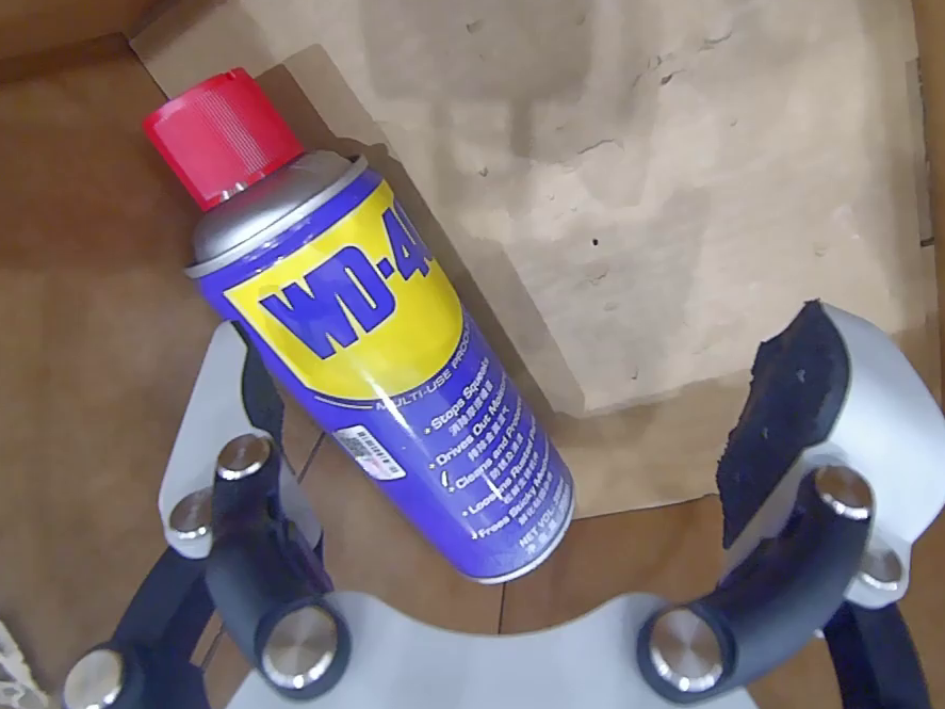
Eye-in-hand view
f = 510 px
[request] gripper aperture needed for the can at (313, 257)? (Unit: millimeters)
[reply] approximately 57 mm
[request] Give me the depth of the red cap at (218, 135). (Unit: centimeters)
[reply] approximately 13.0 cm
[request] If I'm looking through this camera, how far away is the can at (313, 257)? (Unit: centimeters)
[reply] approximately 13.2 cm
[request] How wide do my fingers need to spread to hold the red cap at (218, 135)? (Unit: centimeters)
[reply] approximately 3.1 cm
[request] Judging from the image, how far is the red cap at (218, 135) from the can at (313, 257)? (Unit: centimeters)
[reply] approximately 4.0 cm
